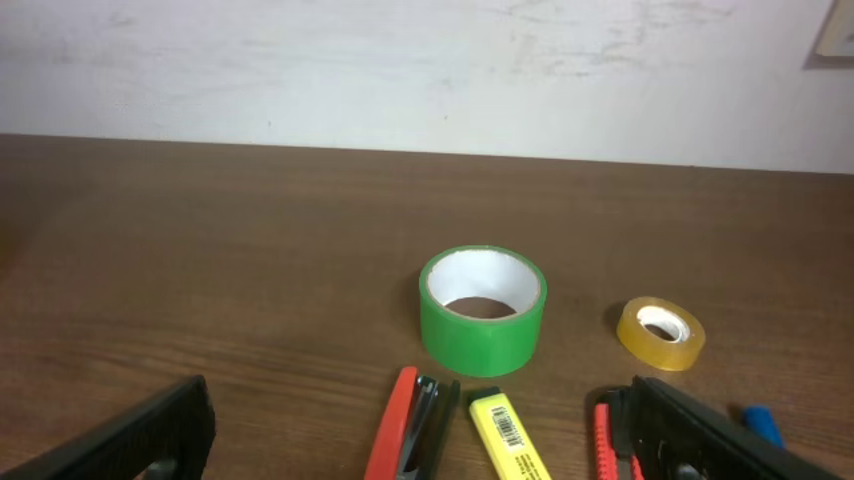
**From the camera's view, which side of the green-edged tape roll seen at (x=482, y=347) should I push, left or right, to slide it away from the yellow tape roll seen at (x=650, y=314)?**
right

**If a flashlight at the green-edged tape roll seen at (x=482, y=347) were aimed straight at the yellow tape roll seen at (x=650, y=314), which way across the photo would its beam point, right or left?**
right

